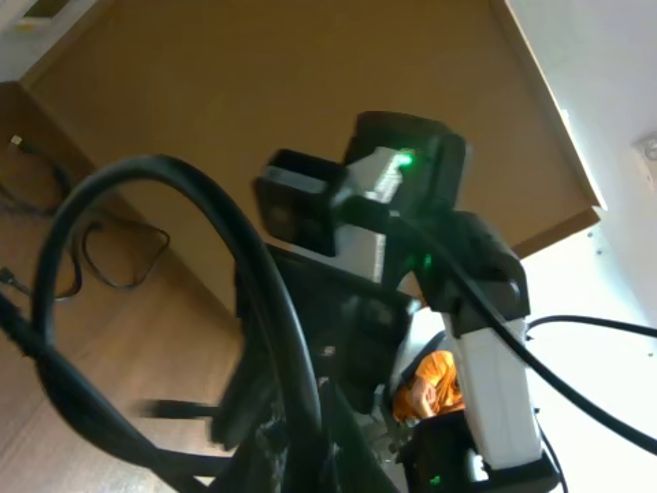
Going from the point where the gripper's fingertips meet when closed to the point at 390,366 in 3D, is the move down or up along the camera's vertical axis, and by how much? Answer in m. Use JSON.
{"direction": "down", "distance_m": 0.031}

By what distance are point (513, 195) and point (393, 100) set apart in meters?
0.31

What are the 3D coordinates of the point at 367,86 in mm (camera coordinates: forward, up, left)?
(830, 297, -72)

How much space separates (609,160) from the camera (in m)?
2.56

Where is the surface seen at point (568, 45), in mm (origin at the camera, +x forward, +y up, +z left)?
(2321, 1038, -1242)

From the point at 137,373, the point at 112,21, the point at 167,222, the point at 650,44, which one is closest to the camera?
the point at 137,373

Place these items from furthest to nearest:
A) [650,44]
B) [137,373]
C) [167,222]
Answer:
1. [650,44]
2. [167,222]
3. [137,373]

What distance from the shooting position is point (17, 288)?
0.59 m

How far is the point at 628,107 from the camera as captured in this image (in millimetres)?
2441

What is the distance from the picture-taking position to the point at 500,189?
900 mm

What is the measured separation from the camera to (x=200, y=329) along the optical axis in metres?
0.90

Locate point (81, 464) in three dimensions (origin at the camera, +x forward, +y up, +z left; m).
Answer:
(0.533, -0.269, 0.305)

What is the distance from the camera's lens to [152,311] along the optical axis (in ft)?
2.62

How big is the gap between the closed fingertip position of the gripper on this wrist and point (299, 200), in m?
0.12

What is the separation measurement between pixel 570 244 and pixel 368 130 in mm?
2891

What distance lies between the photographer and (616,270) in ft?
9.18

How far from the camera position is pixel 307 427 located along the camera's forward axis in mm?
75

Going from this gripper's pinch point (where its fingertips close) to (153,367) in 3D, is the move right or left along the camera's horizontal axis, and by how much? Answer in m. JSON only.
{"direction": "left", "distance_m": 0.287}

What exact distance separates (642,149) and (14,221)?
2957mm

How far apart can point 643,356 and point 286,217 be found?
3599 mm

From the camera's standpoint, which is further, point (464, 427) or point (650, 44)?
point (650, 44)

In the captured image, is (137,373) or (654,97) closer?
(137,373)

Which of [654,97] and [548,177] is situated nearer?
[548,177]

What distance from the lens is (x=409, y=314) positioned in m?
0.23

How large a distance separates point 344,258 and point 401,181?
6.1 cm

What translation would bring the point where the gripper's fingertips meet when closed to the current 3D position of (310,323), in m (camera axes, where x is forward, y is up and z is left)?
(0.119, -0.003, 0.005)

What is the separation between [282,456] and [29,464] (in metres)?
0.57
